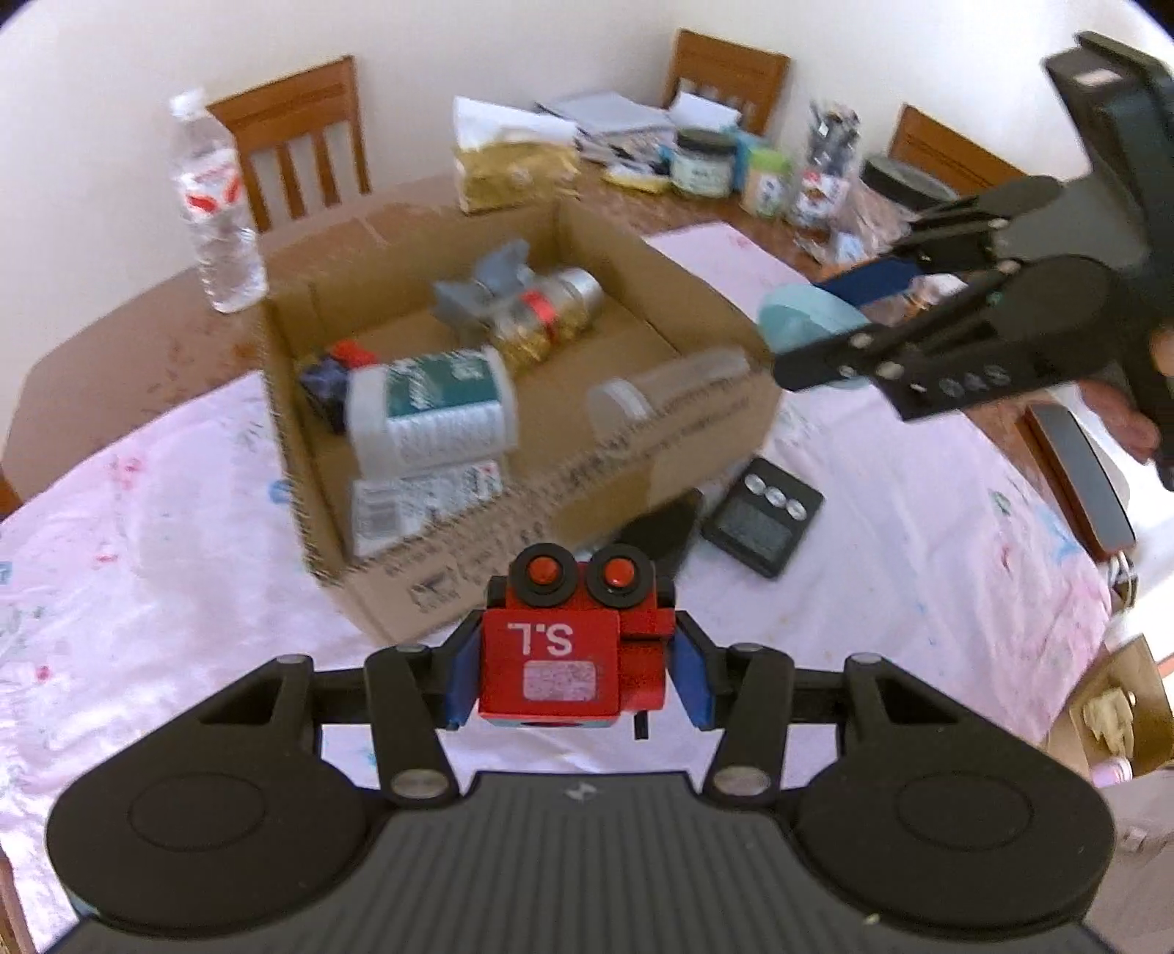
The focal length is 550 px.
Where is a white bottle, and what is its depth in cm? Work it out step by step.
Position in the image: (429, 412)
Edge pixels: (347, 431), (515, 396)
Size in pixels = √((515 - 347)² + (431 - 396)²) = 172 px
True size ≈ 8.3 cm
Depth = focal length · true size / size in pixels = 550 · 8.3 / 172 = 26.5 cm
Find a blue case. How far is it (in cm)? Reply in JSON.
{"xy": [803, 312], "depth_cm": 20.1}
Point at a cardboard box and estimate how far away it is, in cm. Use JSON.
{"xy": [660, 434], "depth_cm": 23.9}
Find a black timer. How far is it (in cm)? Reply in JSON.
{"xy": [763, 518], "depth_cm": 29.0}
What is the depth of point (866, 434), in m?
0.341
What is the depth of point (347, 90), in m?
0.848
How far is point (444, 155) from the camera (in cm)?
115.0
